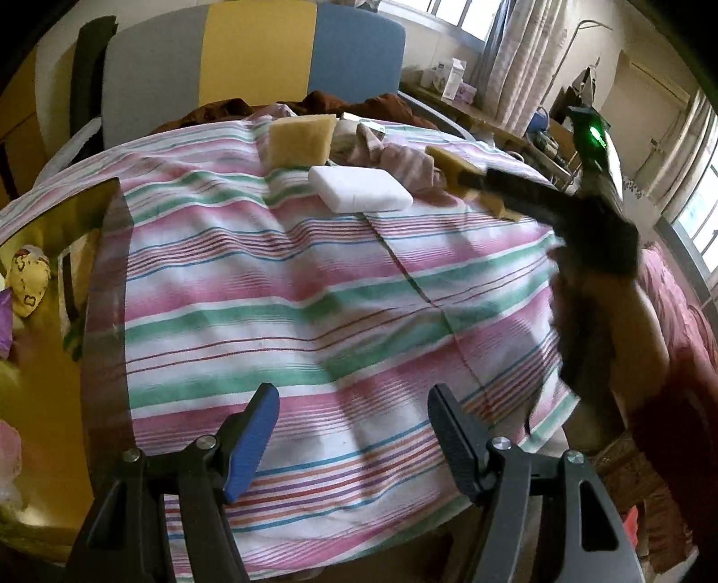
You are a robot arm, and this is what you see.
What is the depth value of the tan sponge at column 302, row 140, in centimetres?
about 24.8 centimetres

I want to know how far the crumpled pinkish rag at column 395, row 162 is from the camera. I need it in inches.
about 11.3 inches

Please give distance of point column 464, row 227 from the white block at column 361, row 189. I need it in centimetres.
about 13.6 centimetres

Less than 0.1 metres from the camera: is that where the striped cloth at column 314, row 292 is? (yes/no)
no

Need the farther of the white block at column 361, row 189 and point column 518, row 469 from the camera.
the white block at column 361, row 189

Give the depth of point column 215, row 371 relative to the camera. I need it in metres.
about 0.144 metres

